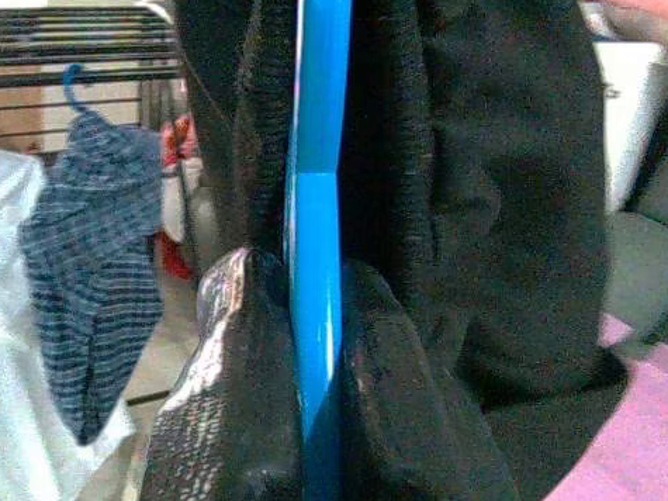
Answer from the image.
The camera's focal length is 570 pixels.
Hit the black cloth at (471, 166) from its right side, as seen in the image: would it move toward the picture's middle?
Yes
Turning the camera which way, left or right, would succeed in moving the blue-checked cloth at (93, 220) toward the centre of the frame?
Left
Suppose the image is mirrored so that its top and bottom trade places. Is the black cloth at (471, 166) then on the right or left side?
Right
